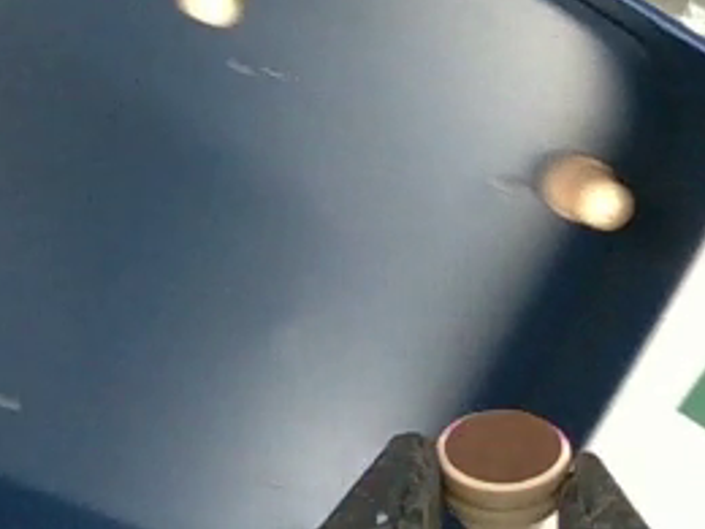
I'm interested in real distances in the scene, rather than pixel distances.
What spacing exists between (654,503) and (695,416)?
0.085 feet

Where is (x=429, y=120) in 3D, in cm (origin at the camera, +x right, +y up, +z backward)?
(1.9, 3.3, -27.5)

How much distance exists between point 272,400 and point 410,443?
0.15 meters

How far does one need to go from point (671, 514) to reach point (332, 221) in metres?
0.12

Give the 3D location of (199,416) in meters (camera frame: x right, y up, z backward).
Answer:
(-0.036, -0.037, -0.288)

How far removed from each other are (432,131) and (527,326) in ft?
0.18

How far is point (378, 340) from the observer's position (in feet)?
0.94

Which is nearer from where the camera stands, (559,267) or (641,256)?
(641,256)

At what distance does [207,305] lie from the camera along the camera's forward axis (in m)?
0.28

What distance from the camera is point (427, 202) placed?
280mm

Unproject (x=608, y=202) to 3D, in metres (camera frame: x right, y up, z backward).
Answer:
(0.057, 0.014, -0.255)

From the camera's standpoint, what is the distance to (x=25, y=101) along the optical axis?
0.27 m

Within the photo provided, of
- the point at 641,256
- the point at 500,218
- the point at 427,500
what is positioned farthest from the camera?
the point at 500,218

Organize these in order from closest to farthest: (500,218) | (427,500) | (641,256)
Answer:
(427,500)
(641,256)
(500,218)

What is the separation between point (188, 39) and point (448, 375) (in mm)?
100

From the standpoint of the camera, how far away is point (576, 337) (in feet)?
0.90

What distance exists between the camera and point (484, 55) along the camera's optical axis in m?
0.27

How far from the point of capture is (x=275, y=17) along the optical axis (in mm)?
268

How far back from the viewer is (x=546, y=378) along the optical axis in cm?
28.2

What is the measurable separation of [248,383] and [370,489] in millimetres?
167

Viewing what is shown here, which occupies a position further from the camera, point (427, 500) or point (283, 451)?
point (283, 451)

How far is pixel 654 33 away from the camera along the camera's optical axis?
0.24 metres
